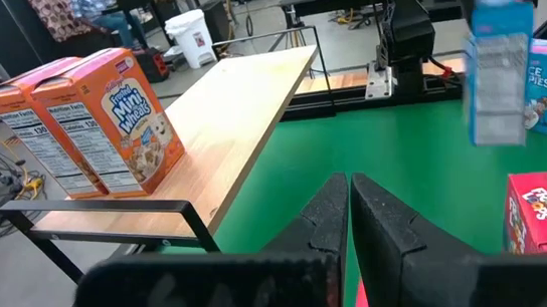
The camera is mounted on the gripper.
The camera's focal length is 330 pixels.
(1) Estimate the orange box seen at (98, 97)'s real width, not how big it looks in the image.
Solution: About 80 mm.
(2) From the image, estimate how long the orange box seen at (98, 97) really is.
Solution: About 123 mm.
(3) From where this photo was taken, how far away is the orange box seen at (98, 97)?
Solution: About 261 mm.
